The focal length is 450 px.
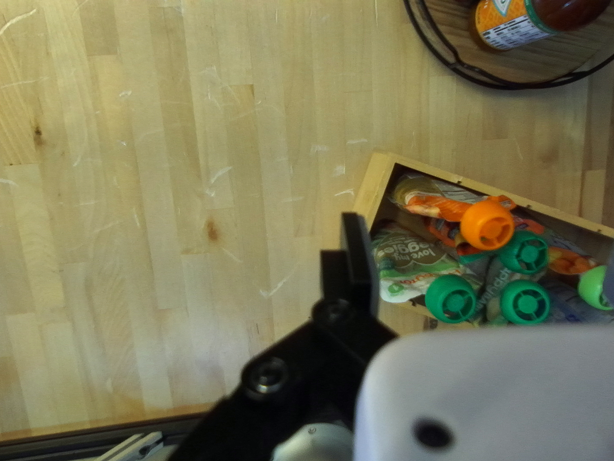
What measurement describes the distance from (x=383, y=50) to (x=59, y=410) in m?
0.48

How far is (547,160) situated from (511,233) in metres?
0.22

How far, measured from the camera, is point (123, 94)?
15.64 inches

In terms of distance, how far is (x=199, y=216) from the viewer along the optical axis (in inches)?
17.00

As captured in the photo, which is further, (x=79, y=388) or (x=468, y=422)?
(x=79, y=388)

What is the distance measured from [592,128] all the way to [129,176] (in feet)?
1.53

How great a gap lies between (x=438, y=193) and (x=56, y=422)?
43.9 cm

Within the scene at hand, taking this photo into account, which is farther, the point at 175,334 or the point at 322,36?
the point at 175,334

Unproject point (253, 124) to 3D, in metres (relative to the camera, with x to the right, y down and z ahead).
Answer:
(-0.050, -0.099, 0.418)

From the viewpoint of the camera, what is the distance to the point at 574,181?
47.5 centimetres

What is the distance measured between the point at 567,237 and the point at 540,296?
176 millimetres

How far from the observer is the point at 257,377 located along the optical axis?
0.10m

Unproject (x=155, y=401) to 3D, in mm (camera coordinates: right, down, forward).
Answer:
(-158, 179, 471)

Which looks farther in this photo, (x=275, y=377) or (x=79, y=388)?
(x=79, y=388)

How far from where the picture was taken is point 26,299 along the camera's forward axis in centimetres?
42.9

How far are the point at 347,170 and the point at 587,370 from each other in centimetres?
37.0

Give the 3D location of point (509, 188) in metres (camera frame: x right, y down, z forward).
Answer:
(0.212, -0.044, 0.467)

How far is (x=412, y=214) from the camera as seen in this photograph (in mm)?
437

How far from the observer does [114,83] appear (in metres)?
0.39

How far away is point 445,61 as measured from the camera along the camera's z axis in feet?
1.35

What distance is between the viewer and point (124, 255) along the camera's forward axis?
0.43 meters

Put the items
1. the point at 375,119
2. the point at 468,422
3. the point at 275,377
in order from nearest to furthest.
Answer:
the point at 468,422 < the point at 275,377 < the point at 375,119

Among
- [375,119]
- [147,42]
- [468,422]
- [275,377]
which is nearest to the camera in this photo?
[468,422]
